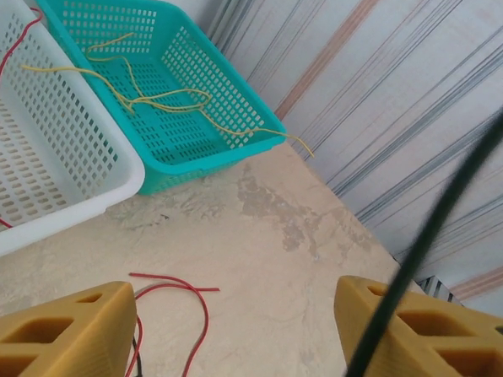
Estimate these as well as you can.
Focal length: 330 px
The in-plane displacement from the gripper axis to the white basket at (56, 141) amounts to 21.2 centimeters left and 6.7 centimeters down.
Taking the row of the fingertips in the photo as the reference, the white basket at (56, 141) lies above it.
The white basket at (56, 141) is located 37.3 centimeters from the end effector's fingertips.
